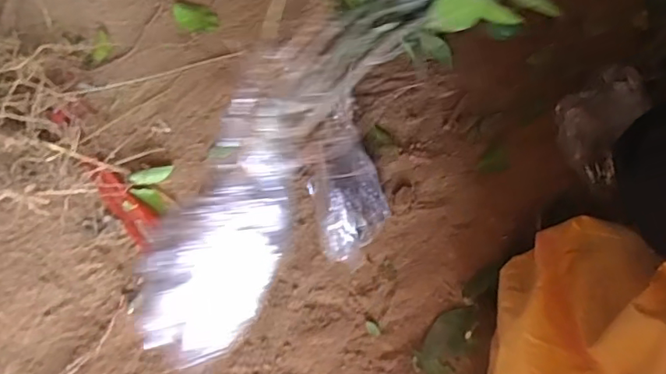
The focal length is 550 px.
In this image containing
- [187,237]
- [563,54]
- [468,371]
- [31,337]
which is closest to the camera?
[187,237]

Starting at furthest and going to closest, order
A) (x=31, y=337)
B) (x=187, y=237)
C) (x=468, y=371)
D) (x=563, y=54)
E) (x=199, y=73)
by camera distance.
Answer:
(x=199, y=73) → (x=563, y=54) → (x=31, y=337) → (x=468, y=371) → (x=187, y=237)

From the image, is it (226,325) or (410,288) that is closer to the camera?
(226,325)

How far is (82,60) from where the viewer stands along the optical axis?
2.569 ft

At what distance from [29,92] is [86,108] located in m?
0.069

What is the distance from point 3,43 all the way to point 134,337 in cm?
42.2

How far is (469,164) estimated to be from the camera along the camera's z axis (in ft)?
2.152

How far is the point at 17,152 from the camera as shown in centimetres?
68.9

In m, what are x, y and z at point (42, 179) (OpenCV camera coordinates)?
(-0.355, -0.012, 0.698)

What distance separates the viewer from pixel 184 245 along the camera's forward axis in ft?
1.368

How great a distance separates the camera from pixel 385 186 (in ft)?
2.157

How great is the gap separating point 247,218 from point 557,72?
49.2 centimetres

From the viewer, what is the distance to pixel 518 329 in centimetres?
48.6

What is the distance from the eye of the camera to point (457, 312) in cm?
58.9

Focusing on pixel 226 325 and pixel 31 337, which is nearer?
pixel 226 325

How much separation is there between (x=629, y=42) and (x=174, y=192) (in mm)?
635

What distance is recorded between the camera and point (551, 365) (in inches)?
18.80

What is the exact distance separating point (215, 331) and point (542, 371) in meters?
0.275

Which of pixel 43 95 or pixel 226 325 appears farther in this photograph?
pixel 43 95

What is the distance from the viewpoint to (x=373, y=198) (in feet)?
1.986

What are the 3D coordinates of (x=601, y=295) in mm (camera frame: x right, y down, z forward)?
(236, 94, 478)

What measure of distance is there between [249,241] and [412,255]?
25.5 centimetres

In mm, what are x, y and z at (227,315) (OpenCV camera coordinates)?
(-79, 97, 435)
